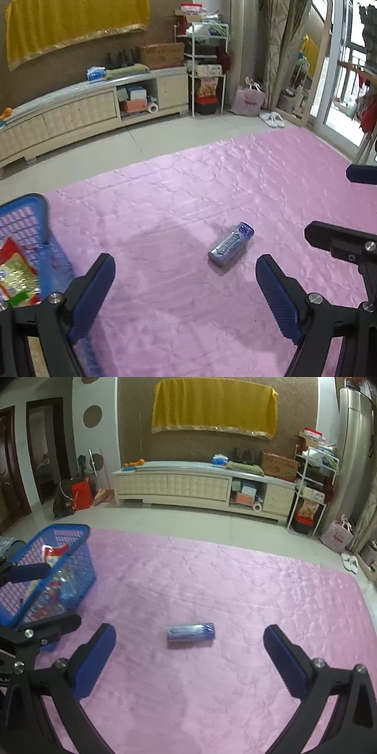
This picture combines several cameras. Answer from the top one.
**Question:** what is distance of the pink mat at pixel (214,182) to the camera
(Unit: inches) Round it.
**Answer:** That's 16 inches.

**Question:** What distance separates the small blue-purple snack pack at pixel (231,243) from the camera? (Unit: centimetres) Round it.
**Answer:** Around 29 centimetres.

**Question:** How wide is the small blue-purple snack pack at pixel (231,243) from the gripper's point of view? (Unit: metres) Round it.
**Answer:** It measures about 0.03 metres.

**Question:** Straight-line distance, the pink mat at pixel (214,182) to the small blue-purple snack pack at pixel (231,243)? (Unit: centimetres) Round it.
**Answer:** About 16 centimetres apart.

